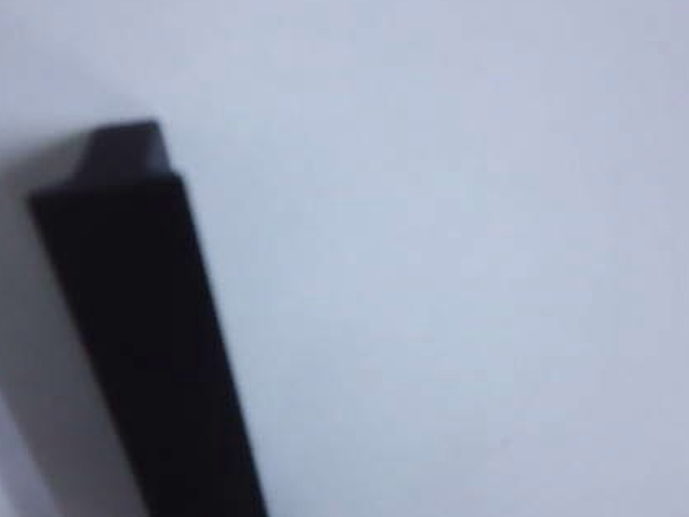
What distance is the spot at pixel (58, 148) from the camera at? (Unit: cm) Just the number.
7.4
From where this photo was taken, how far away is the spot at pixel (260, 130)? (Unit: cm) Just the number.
7.8
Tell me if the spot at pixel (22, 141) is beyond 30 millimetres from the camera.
yep
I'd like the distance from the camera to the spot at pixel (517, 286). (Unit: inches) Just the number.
3.8
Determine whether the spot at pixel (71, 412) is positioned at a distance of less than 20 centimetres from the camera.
yep
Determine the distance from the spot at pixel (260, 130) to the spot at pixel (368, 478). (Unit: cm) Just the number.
5.5
